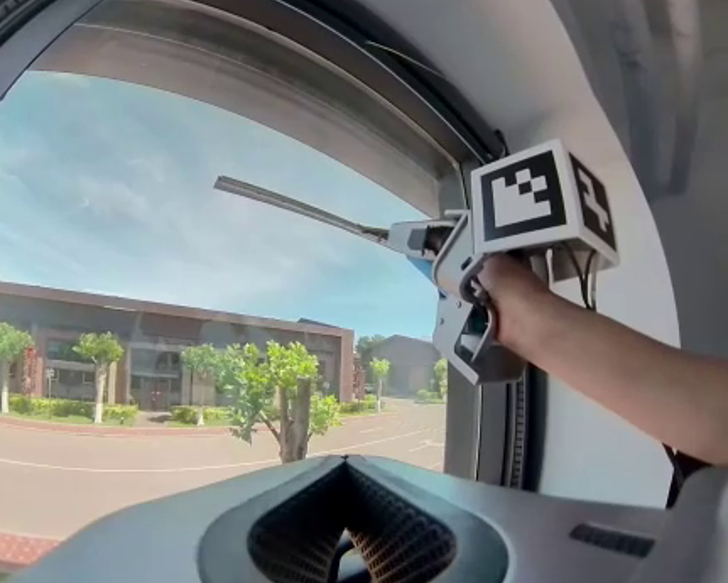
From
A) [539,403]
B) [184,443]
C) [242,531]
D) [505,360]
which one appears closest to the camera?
[242,531]

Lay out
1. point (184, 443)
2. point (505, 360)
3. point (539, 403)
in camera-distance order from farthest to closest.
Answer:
point (539, 403) > point (184, 443) > point (505, 360)

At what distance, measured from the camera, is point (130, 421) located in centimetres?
23.8

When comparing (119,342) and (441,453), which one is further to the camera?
(441,453)

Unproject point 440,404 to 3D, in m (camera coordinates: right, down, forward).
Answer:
(0.178, 0.254, 0.538)

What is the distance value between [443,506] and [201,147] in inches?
19.93

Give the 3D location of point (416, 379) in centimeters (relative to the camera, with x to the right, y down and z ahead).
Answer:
(11.3, 18.3, 51.4)

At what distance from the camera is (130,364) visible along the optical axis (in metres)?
0.257

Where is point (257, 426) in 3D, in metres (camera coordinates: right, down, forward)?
(-0.161, 0.202, 0.330)

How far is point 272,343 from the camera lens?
14.65 inches

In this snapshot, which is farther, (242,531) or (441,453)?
(441,453)

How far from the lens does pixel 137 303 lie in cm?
27.7

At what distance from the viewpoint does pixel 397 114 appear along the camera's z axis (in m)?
0.481

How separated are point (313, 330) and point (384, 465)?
13.41 inches

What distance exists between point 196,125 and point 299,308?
354mm

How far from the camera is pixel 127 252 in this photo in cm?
27.8

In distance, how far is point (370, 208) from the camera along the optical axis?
20.72 inches

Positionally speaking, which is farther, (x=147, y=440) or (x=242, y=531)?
(x=147, y=440)

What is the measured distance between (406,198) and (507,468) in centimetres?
62.3

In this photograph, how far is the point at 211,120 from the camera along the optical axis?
355mm

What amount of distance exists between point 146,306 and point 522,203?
0.424 metres

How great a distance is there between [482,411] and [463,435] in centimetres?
8.2

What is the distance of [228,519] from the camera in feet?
0.150
